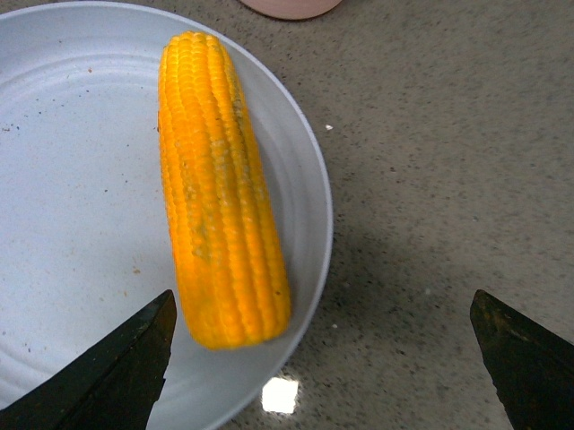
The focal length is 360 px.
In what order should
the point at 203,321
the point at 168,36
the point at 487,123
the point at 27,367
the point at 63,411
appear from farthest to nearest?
the point at 487,123 → the point at 168,36 → the point at 27,367 → the point at 203,321 → the point at 63,411

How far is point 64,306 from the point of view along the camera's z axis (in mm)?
177

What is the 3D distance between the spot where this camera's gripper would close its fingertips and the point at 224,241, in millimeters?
61

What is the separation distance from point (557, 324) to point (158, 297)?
0.796ft

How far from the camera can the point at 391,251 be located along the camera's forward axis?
0.214 metres

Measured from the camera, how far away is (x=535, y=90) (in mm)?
256

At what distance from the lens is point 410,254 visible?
0.706 feet

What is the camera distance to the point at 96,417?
66 millimetres

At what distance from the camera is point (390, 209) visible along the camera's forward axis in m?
0.219

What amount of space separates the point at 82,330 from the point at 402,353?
0.561 ft

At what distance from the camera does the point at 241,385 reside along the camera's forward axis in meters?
0.163

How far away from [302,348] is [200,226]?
3.69 inches

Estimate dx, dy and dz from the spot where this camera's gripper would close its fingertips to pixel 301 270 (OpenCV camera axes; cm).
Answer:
(0.0, 0.4, 8.4)

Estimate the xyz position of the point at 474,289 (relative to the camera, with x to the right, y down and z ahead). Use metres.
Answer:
(0.115, 0.043, 0.217)

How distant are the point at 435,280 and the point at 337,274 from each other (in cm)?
6.1

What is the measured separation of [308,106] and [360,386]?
169mm

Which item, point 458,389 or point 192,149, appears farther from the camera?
point 458,389

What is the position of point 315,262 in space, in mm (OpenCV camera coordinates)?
(14, 22, 181)

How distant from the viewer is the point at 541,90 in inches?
10.10

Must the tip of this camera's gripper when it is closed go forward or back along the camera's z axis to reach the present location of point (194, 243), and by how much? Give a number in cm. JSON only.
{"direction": "forward", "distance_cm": 4.9}

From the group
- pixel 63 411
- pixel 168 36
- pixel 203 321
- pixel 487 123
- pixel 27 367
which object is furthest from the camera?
pixel 487 123

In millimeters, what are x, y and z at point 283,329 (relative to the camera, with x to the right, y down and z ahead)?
(-2, 48, 156)

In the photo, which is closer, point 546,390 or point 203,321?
point 546,390

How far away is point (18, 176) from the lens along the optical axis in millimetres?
185

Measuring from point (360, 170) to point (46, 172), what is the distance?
0.581ft

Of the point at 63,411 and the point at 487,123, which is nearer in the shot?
the point at 63,411

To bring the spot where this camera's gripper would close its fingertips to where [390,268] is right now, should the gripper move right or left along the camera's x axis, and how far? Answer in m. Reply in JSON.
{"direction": "right", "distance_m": 0.053}
